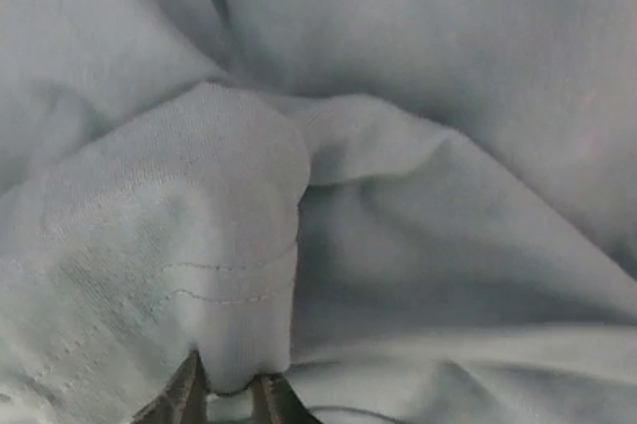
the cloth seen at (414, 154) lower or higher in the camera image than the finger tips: Higher.
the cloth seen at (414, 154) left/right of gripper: Right.
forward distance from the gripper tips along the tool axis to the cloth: 39 millimeters.
